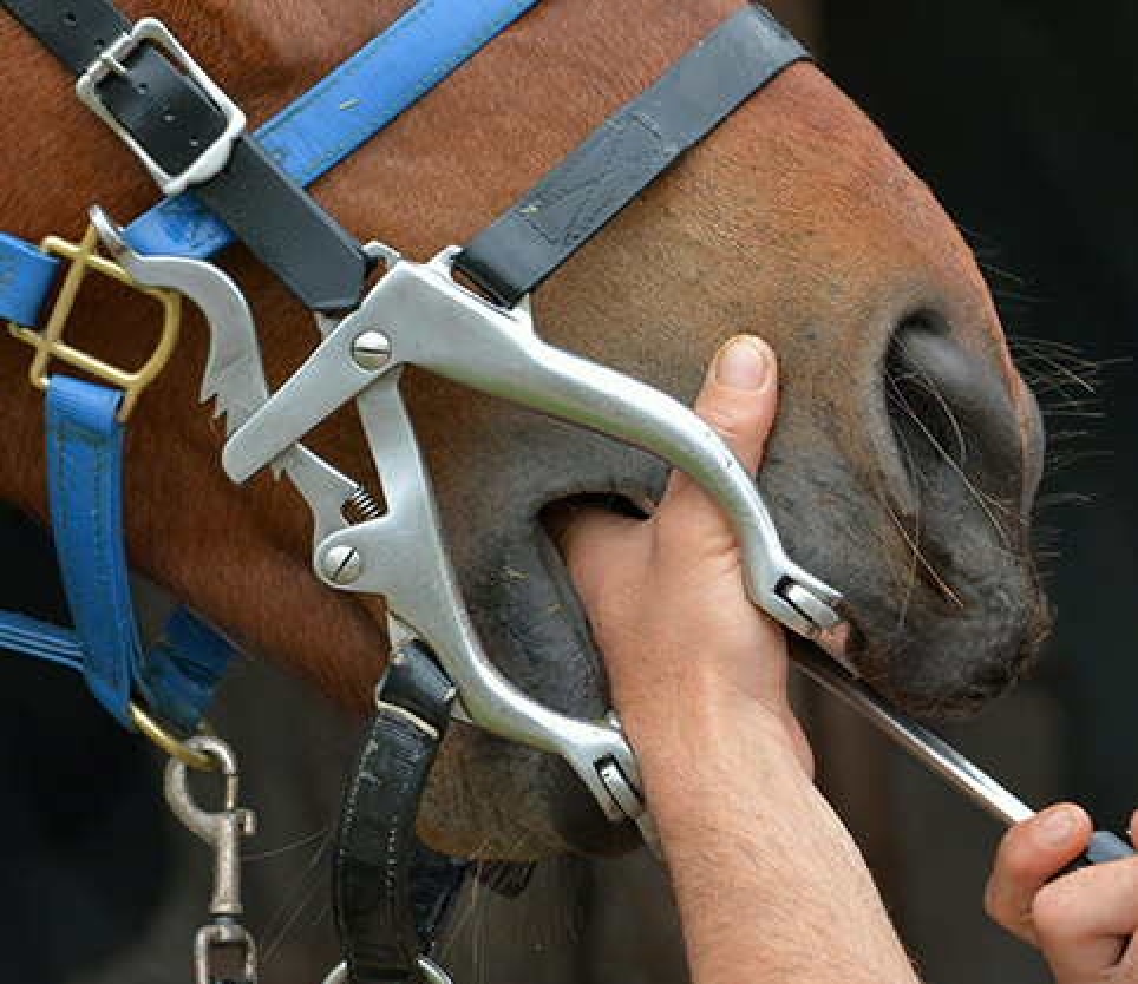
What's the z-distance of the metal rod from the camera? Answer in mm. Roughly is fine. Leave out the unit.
634

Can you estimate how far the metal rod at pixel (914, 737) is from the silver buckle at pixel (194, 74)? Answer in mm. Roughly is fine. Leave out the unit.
255

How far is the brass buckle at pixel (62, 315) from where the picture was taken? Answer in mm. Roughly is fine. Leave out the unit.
624

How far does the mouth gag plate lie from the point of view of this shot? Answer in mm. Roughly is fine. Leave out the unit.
615

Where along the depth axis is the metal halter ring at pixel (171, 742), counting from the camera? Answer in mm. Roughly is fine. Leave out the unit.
677

